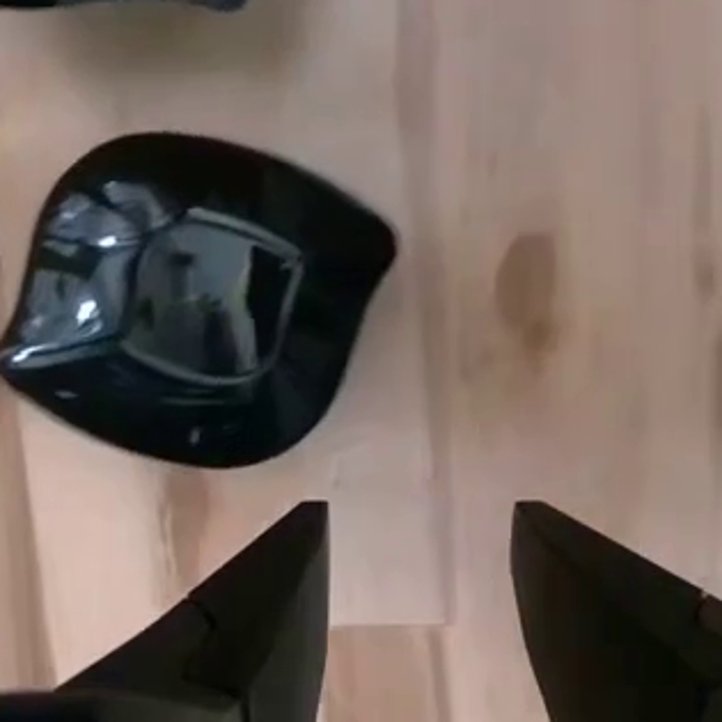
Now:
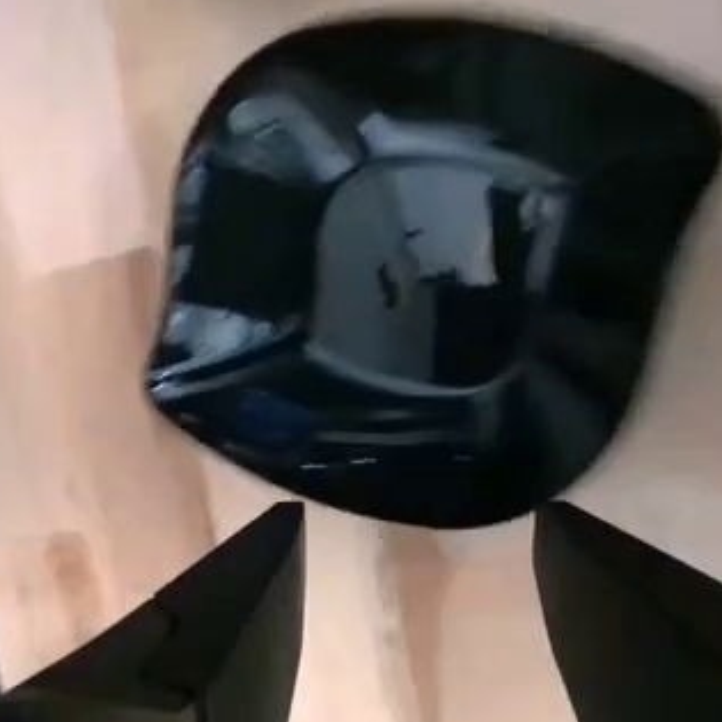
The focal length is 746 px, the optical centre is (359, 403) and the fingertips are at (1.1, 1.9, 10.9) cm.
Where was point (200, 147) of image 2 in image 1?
[69, 200]
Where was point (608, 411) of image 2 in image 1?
[322, 398]
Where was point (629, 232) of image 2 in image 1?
[334, 288]
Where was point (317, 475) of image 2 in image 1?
[129, 427]
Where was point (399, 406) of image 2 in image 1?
[187, 388]
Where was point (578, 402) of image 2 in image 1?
[303, 391]
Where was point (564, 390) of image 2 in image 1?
[295, 384]
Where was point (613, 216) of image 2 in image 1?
[327, 278]
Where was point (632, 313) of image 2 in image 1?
[340, 339]
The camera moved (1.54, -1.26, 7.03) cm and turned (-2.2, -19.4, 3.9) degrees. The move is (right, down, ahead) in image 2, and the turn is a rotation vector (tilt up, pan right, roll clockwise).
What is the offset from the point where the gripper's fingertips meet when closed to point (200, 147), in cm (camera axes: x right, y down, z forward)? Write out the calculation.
Match in image 1: (69, 200)
Lens distortion: small
With the camera's turn undone = (69, 200) rotated by (2.2, 19.4, -3.9) degrees = (320, 195)
Parallax in x = 320 - 200 = 120 px
Pixels from centre = 320 - 359 = -39 px
Depth = (focal length · move right - pixels from centre · move ahead) / parallax = (746 · 1.54 - (-39) · 7.03) / 120 = (1148.84 - (-274.17)) / 120 = 1423.01 / 120 = 11.9 cm
Right of the camera = (x - centre x) · depth / focal length = (200 - 359) · 11.9 / 746 = -2.5 cm
Down from the camera = (y - centre y) · depth / focal length = (147 - 403) · 11.9 / 746 = -4.1 cm
Offset = (right, down, depth) - fingertips = (-2.5, -4.1, 11.9) - (1.1, 1.9, 10.9) = (-3.6, -6.0, 1.0) cm
Between the fingers? no
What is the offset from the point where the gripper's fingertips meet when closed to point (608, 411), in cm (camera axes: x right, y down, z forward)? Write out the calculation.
Match in image 1: (322, 398)
Lens distortion: small
With the camera's turn undone = (322, 398) rotated by (2.2, 19.4, -3.9) degrees = (579, 362)
Parallax in y = 362 - 411 = -49 px
Pixels from centre = 362 - 403 = -41 px
Depth = (focal length · move down - pixels from centre · move ahead) / parallax = (746 · (-1.26) - (-41) · 7.03) / (-49) = (-939.96 - (-288.23)) / (-49) = -651.73 / (-49) = 13.3 cm
Right of the camera = (x - centre x) · depth / focal length = (608 - 359) · 13.3 / 746 = 4.4 cm
Down from the camera = (y - centre y) · depth / focal length = (411 - 403) · 13.3 / 746 = 0.1 cm
Offset = (right, down, depth) - fingertips = (4.4, 0.1, 13.3) - (1.1, 1.9, 10.9) = (3.3, -1.8, 2.4) cm
Between the fingers? no
